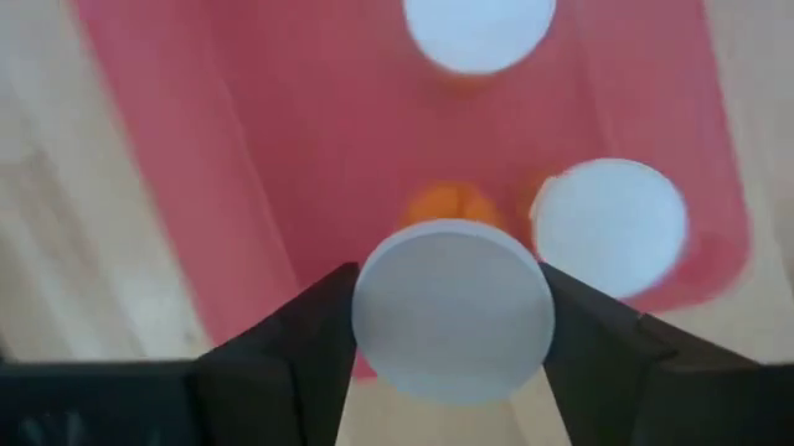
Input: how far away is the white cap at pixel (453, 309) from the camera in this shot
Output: 8.9 cm
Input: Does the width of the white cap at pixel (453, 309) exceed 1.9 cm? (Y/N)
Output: Y
